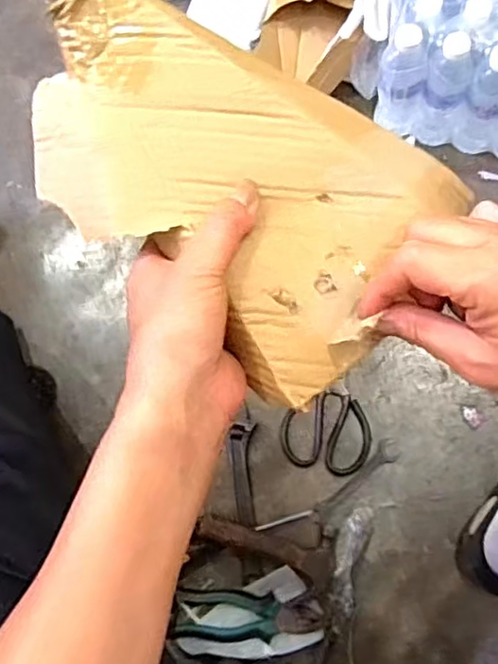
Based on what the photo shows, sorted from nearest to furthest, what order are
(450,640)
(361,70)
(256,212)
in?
1. (256,212)
2. (450,640)
3. (361,70)

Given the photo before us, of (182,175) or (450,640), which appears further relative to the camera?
(450,640)

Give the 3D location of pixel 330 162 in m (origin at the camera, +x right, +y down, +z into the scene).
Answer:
(0.049, -0.101, 0.360)

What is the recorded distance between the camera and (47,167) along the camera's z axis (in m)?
0.404

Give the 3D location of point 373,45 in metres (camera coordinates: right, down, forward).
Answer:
(0.190, -0.435, 0.899)

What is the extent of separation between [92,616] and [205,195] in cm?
22.1

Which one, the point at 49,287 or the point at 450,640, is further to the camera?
the point at 49,287

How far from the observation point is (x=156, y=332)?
0.327m

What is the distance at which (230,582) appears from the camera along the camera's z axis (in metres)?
0.820

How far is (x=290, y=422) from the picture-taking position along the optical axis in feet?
2.822

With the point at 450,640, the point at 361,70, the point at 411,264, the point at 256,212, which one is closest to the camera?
the point at 411,264

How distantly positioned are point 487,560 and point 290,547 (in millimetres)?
239

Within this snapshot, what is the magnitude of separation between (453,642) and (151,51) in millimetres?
758

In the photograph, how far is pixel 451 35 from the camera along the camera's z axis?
74.0 centimetres

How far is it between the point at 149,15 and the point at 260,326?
0.666ft

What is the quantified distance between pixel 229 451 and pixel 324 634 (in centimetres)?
25.0

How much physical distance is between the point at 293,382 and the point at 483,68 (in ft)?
2.088

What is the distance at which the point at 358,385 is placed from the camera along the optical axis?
0.855 metres

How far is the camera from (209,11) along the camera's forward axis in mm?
1009

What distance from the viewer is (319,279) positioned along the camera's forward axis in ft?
1.137

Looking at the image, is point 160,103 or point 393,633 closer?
point 160,103

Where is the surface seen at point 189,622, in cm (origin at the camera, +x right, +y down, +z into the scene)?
(-7.1, 35.8, 81.0)

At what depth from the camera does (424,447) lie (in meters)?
0.836
